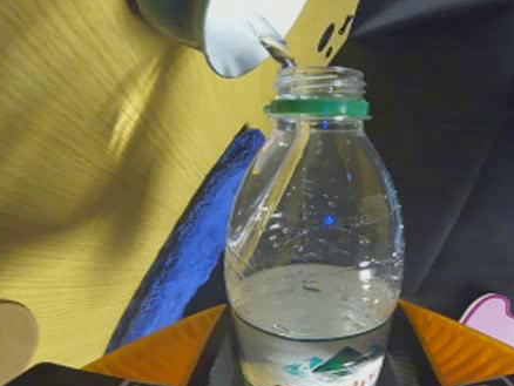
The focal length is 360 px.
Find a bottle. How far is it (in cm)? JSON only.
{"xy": [317, 224], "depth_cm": 10.7}
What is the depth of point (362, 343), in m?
0.113
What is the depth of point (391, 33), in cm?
54.8
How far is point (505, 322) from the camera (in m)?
0.381
